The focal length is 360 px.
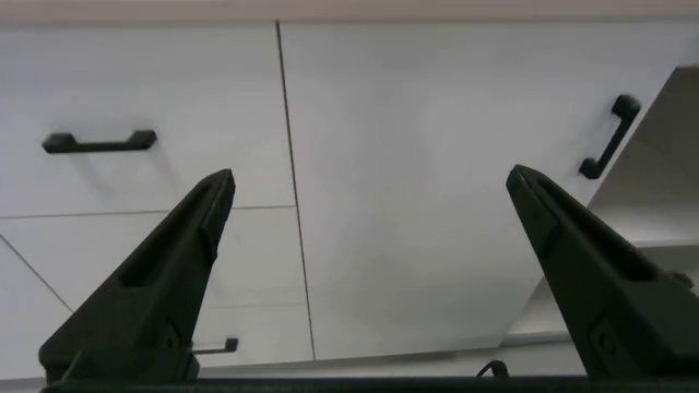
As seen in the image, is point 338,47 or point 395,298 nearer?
point 338,47

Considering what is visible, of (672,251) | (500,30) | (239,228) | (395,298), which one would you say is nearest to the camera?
(500,30)

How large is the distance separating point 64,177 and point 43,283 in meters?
0.213

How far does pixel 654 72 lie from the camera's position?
368 mm

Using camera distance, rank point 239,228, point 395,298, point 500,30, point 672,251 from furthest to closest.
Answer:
point 672,251, point 395,298, point 239,228, point 500,30

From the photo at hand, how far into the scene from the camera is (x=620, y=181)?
699 millimetres

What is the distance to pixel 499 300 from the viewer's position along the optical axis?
639 millimetres

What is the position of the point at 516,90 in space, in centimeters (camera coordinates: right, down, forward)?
(17.4, -11.6, 36.7)

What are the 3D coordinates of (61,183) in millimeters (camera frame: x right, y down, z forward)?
(-321, -22, 405)

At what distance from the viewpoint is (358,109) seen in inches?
14.51

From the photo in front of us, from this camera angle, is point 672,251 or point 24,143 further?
point 672,251

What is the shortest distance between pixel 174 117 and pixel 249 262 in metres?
0.234

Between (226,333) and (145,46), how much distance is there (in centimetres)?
49.2

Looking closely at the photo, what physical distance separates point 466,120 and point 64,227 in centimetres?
50.0

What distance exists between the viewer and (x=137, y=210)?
0.438 metres

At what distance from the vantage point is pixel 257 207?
448 mm

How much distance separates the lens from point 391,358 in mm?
837

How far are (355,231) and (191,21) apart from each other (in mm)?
305

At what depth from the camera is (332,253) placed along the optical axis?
516mm

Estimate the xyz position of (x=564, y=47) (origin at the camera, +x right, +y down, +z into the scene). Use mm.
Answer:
(208, -149, 341)

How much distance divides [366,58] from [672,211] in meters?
0.661

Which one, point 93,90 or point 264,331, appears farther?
point 264,331

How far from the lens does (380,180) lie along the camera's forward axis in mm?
434
